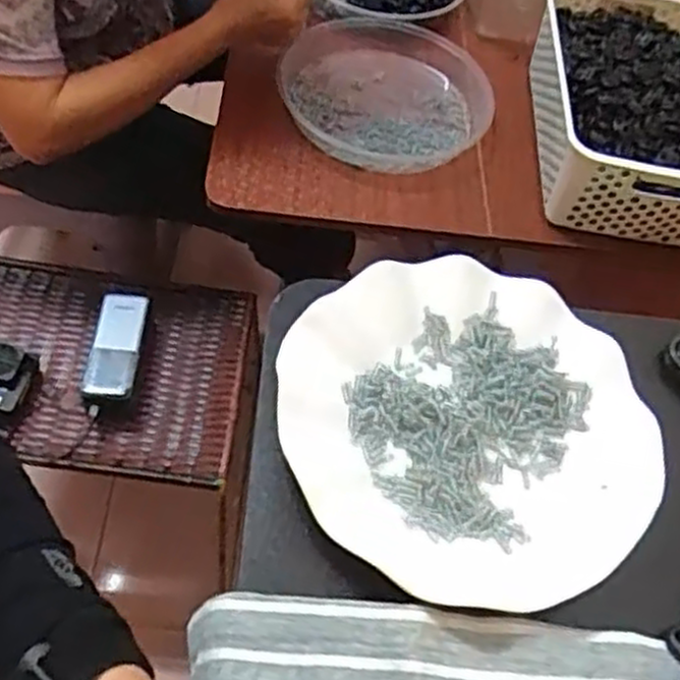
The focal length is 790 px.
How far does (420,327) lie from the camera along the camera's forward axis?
0.437 meters

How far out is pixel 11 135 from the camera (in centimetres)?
77.1

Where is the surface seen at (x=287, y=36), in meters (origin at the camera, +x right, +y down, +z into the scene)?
(-0.057, -0.330, 0.830)

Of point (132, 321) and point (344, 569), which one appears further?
point (132, 321)

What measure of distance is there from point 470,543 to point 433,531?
18mm

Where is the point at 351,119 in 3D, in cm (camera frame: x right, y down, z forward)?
(1.3, -24.5, 85.9)

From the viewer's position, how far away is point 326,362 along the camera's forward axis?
403 millimetres

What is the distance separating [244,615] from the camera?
344 mm

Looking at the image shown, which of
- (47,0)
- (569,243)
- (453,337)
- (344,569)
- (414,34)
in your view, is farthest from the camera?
(414,34)

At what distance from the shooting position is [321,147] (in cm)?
82.3

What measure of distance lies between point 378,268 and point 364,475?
11.5 cm

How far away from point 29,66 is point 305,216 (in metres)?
0.300

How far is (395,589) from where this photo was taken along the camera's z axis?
0.351 meters

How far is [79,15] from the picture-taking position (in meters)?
0.809

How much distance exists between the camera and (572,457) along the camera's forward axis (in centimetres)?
40.7

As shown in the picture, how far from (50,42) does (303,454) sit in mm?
554

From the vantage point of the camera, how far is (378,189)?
31.54 inches

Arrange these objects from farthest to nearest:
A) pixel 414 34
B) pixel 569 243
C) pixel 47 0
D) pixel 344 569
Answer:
pixel 414 34
pixel 569 243
pixel 47 0
pixel 344 569

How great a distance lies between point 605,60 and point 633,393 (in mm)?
514

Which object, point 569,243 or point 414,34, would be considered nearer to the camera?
point 569,243

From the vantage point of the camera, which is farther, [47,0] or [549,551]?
[47,0]

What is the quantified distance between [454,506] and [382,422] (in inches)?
2.09

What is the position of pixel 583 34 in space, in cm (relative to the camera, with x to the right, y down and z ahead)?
(27.2, -34.1, 85.5)
